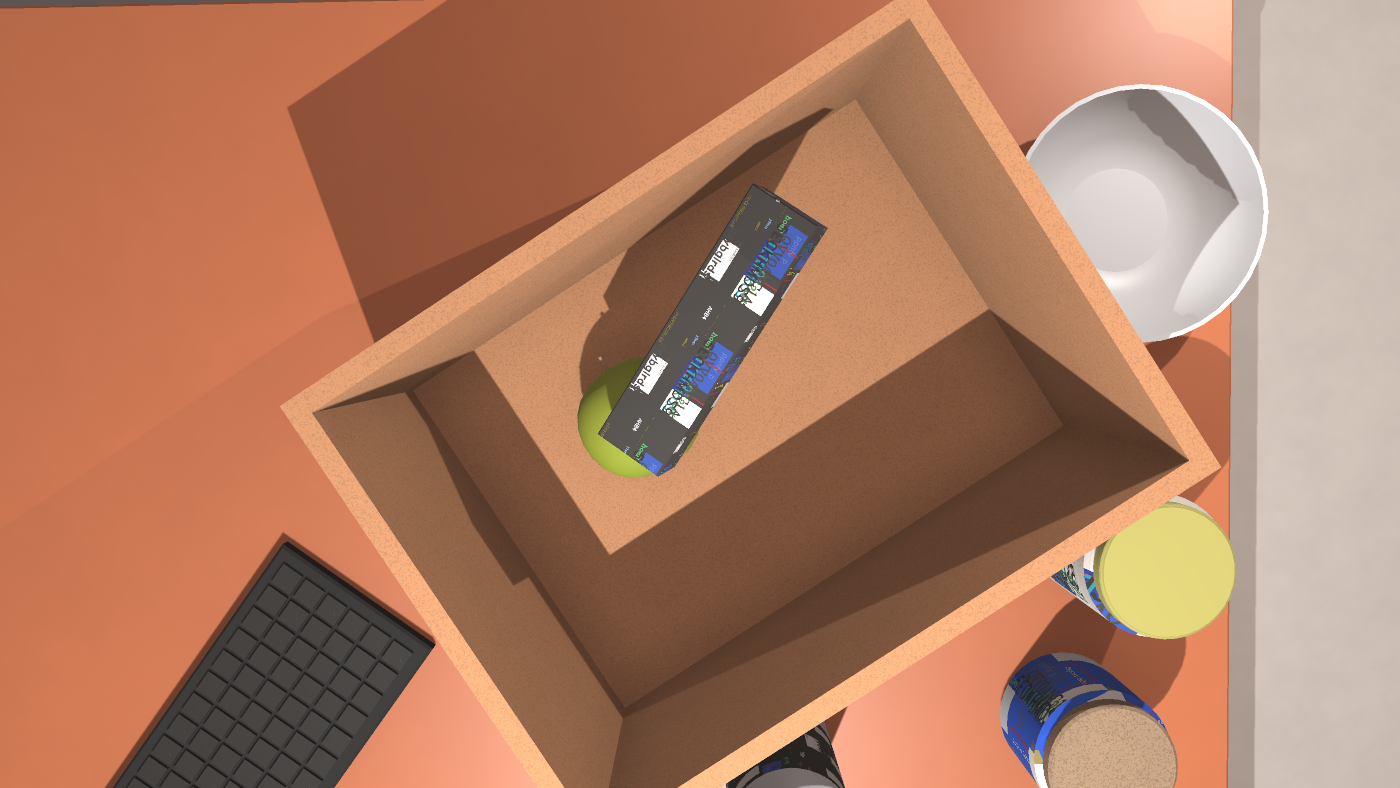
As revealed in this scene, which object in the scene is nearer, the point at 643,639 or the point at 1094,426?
the point at 1094,426

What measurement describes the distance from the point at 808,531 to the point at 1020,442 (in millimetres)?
164

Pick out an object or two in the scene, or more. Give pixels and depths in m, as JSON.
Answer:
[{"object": "jar", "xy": [1084, 727], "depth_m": 0.739}, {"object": "bowl", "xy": [1157, 201], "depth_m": 0.829}]

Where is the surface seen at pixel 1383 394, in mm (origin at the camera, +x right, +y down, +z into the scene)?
(1027, 1, 1764)

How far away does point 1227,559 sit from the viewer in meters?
0.703

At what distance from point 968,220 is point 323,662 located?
1.769 ft

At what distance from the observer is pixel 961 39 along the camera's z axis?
2.711 feet

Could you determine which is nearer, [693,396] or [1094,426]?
[693,396]

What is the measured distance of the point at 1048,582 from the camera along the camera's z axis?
2.784ft

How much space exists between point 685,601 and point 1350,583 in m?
1.373

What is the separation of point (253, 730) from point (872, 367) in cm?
51.4

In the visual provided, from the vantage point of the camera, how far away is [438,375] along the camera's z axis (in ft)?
2.749

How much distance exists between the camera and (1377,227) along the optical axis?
175.0cm

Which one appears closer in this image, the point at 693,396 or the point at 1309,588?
the point at 693,396

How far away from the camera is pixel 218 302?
33.00 inches

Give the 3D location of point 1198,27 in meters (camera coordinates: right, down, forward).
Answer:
(0.350, -0.258, 0.826)

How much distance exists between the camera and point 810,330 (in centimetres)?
83.5

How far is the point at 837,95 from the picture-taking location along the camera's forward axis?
737 millimetres
